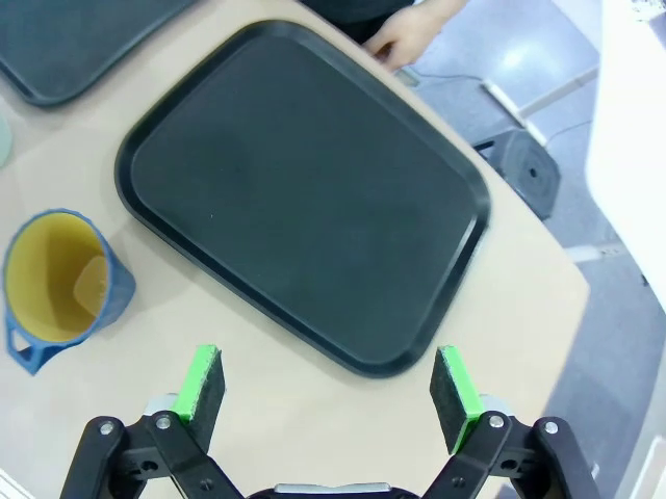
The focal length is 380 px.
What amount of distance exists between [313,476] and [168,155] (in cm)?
33.2

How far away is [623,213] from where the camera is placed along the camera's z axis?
556mm

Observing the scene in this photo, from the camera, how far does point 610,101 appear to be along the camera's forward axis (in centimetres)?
59.6

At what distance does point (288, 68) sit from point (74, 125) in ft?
0.741

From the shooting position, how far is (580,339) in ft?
5.259

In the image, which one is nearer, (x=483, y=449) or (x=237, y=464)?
(x=483, y=449)

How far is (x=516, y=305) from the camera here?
42.6cm

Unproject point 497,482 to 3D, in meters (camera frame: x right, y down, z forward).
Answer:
(0.214, 0.295, 0.397)

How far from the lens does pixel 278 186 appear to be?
0.340 meters

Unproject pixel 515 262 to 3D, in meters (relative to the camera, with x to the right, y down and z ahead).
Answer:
(0.227, 0.007, 0.433)

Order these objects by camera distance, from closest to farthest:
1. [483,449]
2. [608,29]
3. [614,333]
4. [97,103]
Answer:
[483,449], [97,103], [608,29], [614,333]

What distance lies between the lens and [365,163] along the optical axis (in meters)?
0.373

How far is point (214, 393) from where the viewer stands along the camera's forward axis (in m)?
0.124

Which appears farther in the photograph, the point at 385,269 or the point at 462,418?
the point at 385,269

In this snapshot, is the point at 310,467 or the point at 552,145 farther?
the point at 552,145

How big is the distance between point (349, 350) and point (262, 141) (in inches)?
8.37

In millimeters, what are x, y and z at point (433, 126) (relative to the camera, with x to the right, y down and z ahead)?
(112, -147, 396)

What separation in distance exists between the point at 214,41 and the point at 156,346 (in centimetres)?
30.9

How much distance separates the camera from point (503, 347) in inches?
16.23

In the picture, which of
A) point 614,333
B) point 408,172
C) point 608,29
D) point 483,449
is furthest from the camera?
point 614,333

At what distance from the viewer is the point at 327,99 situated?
367mm

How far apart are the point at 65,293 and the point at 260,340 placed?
175mm

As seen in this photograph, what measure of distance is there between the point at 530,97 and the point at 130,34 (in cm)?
204.9
